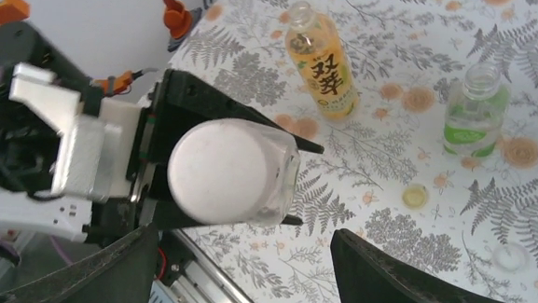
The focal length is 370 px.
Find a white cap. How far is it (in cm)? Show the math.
Pixel: (223, 172)
Edges: (168, 172), (277, 172)
Span in the image = 277 - 168 = 109 px
Actual span ≈ 4.1 cm
Depth = focal length * actual span / span in the image = 370 * 4.1 / 109 = 13.9 cm
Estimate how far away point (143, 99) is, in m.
0.787
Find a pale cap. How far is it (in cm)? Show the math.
Pixel: (507, 258)
Edges: (510, 242), (510, 272)
Span in the image = 272 - 242 = 30 px
Actual span ≈ 3.4 cm
Depth = focal length * actual span / span in the image = 370 * 3.4 / 30 = 41.9 cm
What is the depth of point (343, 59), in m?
0.464
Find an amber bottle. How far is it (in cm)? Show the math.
Pixel: (323, 67)
Edges: (297, 69), (343, 51)
Span in the image = sqrt((343 - 297)^2 + (69 - 51)^2) = 49 px
Actual span ≈ 6.0 cm
Depth = focal length * actual span / span in the image = 370 * 6.0 / 49 = 45.3 cm
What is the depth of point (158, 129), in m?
0.232
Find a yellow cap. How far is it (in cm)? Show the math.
Pixel: (414, 196)
Edges: (415, 184), (415, 209)
Span in the image = 209 - 184 = 25 px
Actual span ≈ 3.4 cm
Depth = focal length * actual span / span in the image = 370 * 3.4 / 25 = 50.3 cm
